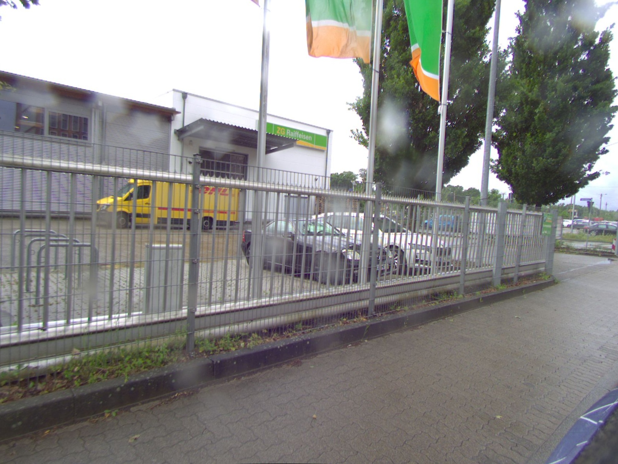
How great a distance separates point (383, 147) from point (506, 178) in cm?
1319

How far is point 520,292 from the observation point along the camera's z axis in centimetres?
777

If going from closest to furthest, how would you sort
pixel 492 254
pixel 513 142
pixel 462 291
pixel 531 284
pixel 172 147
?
pixel 462 291
pixel 492 254
pixel 531 284
pixel 513 142
pixel 172 147

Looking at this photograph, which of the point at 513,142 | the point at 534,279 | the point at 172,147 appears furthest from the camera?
the point at 172,147

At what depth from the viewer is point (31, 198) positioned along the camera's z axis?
2343 mm

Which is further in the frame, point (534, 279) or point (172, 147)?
point (172, 147)

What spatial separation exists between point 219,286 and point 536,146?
63.6 feet

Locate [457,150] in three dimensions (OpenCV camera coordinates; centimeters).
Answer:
(397, -211, 1061)

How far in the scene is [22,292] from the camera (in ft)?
17.8

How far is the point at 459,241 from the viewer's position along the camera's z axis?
6780mm

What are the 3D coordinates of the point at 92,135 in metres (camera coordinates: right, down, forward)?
(-12.15, -5.18, 20.62)

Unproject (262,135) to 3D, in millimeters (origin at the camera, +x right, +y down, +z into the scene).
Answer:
(-508, -1007, 4125)

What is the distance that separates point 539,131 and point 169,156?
20.8 metres

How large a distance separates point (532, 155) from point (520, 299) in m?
15.8

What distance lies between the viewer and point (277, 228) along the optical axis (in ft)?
12.3

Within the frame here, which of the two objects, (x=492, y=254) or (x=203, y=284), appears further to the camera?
(x=492, y=254)

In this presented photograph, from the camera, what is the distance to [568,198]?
21.5 m

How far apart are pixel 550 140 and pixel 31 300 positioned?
21989mm

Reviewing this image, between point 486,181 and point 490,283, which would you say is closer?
point 490,283

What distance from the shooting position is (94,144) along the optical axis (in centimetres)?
2075

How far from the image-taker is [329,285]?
7274mm

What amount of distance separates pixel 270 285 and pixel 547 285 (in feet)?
20.3

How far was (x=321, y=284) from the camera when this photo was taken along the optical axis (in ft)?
24.7
